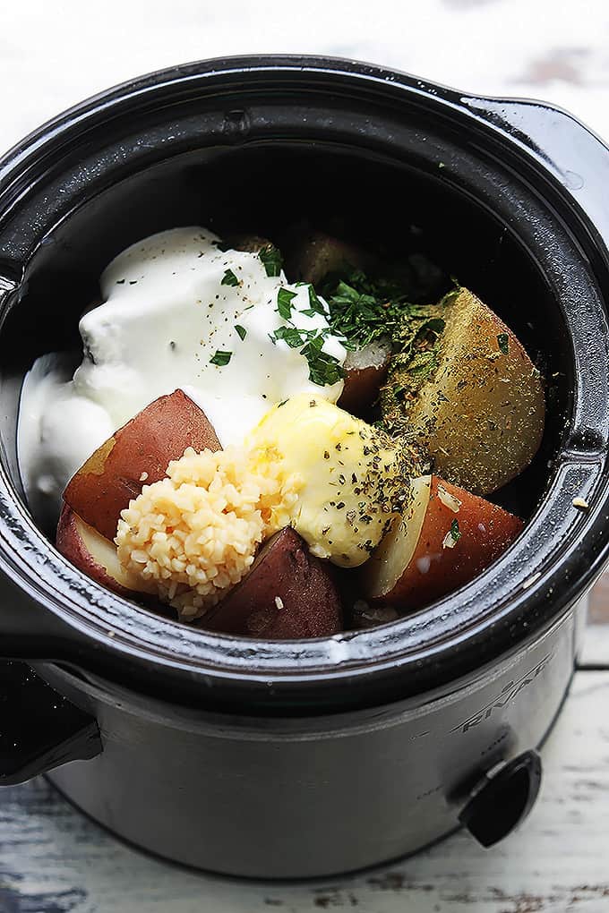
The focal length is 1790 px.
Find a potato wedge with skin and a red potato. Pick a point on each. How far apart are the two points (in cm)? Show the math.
Potato wedge with skin: pixel (478, 400), depth ≈ 51.2 cm
Red potato: pixel (435, 547), depth ≈ 48.8 cm
Difference in the image plane ≈ 4.3 cm
Depth difference = 51.2 - 48.8 = 2.4 cm
Straight-line distance = √(difference in the image plane² + depth difference²) = √(4.3² + 2.4²) = 4.9 cm
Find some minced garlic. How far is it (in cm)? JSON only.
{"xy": [204, 524], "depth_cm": 47.4}
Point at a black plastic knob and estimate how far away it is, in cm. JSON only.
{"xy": [503, 799], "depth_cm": 54.3}
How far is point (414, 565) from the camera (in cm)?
48.8
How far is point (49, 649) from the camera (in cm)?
45.1
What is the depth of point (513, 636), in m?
0.454
